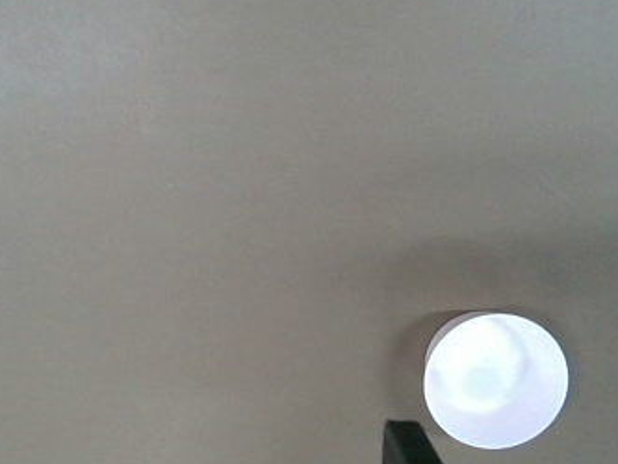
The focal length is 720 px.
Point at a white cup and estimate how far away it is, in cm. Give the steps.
Location: (498, 381)
Edge pixels: (424, 381), (568, 381)
Size in pixels = 568 − 424 = 144 px
True size ≈ 12.1 cm
Depth = focal length × true size ÷ size in pixels = 720 × 12.1 ÷ 144 = 60.5 cm
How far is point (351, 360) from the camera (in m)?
0.642
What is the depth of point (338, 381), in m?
0.645
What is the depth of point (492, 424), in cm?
63.0
